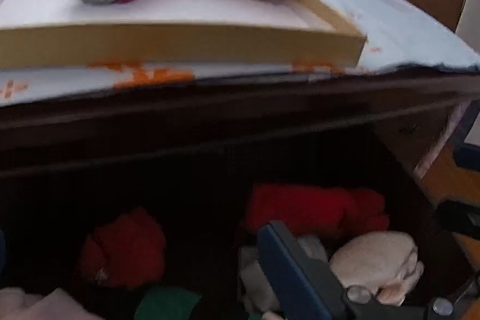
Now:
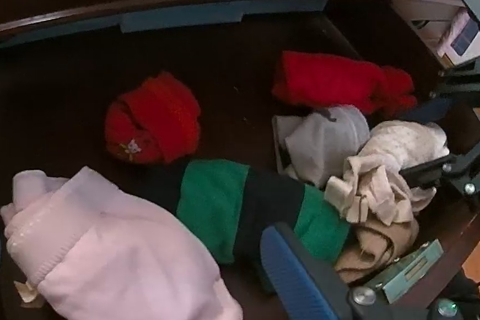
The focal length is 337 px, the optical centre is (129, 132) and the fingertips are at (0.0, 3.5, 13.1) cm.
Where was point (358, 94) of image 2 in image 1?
[323, 221]
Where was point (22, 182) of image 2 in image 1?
[3, 297]
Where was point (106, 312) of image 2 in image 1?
out of view
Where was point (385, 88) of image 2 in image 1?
[353, 213]
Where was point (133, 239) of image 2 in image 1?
out of view
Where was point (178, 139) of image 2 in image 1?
[142, 269]
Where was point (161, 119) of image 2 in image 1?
[128, 252]
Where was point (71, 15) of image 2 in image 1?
[49, 169]
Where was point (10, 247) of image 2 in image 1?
out of view
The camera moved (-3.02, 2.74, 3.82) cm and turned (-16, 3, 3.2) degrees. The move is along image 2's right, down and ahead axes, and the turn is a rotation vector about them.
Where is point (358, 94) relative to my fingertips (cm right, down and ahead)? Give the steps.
Same point in image 1: (323, 221)
Lens distortion: too large to triangulate
Estimated depth: about 21.7 cm
Right of the camera: about 17.9 cm
Down from the camera: about -3.0 cm
From the fingertips = (right, down, depth) - fingertips = (17.9, -3.0, 21.7) - (0.0, 3.5, 13.1) = (17.9, -6.5, 8.6) cm
Between the fingers? no
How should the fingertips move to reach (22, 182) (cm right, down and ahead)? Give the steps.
Same point in image 1: (3, 297)
Lens distortion: too large to triangulate
Estimated depth: about 15.6 cm
Right of the camera: about -5.2 cm
Down from the camera: about 2.4 cm
From the fingertips = (right, down, depth) - fingertips = (-5.2, 2.4, 15.6) - (0.0, 3.5, 13.1) = (-5.2, -1.1, 2.5) cm
Between the fingers? no
